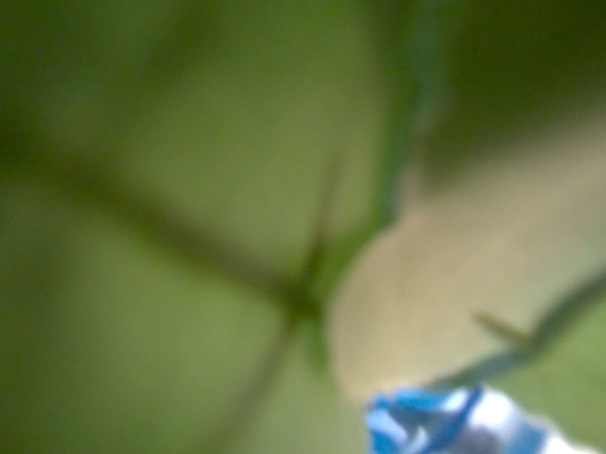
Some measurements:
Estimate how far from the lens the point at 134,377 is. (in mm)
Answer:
54
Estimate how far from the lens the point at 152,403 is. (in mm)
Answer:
56
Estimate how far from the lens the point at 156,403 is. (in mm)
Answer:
56
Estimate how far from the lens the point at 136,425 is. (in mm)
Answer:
53
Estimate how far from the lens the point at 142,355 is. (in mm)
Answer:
56
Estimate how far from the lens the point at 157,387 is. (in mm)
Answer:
57
